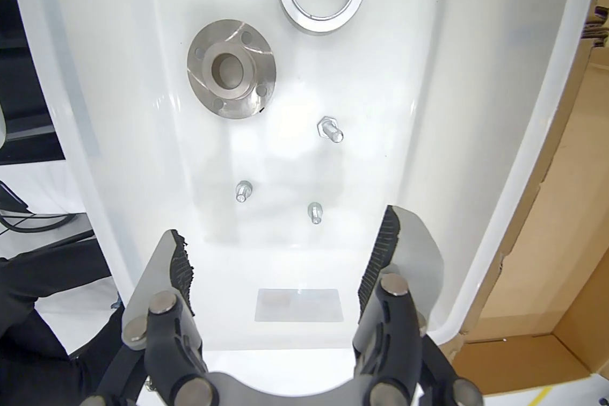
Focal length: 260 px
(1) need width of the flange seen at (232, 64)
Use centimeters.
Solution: 5.4 cm
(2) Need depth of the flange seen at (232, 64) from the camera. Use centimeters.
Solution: 14.9 cm
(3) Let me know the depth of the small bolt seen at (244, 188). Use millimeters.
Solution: 205 mm
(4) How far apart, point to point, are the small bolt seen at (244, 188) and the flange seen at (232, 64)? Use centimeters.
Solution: 8.6 cm
